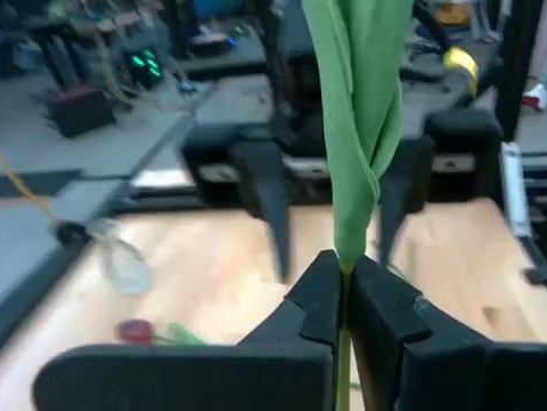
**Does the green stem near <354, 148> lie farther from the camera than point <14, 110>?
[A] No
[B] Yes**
A

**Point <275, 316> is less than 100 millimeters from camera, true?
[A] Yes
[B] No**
A

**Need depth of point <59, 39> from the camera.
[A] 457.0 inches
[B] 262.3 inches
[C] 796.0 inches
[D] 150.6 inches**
D

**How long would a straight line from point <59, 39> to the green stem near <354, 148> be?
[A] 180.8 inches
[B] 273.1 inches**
A

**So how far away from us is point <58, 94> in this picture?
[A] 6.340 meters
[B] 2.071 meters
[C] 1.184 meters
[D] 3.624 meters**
D

